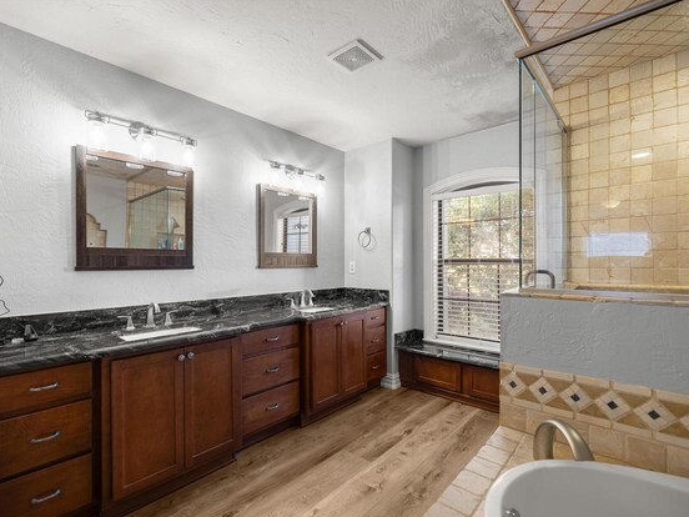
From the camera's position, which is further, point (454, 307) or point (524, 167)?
point (454, 307)

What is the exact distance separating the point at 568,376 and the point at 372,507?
1314mm

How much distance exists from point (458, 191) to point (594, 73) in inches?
62.8

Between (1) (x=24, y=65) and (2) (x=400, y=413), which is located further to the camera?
(2) (x=400, y=413)

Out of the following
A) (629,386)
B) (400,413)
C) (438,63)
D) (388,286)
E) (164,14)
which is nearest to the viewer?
(629,386)

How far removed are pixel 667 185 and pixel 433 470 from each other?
2210 mm

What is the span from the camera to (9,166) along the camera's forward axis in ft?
6.21

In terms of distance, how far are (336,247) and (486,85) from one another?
2.14m

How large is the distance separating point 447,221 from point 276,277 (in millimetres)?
1955

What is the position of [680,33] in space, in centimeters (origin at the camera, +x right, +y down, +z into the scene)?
(170, -114, 168)

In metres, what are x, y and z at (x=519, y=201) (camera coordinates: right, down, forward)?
(0.99, -0.32, 1.89)

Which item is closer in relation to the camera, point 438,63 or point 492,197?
point 438,63

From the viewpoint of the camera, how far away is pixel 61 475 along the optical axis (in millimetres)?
1603

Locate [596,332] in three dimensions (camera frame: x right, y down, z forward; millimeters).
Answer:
(870, 256, 1158)

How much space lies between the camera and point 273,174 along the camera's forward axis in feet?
10.7

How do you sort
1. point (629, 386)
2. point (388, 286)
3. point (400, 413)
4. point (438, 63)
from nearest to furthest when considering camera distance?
point (629, 386) → point (438, 63) → point (400, 413) → point (388, 286)

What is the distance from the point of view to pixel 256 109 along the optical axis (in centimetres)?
291

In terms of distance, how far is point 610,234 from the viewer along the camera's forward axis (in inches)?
83.6

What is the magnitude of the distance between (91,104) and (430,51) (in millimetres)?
2192

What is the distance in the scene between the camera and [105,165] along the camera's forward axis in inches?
87.7

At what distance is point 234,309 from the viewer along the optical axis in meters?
2.90

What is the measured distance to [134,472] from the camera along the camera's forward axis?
1.79m

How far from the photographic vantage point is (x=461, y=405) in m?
3.15
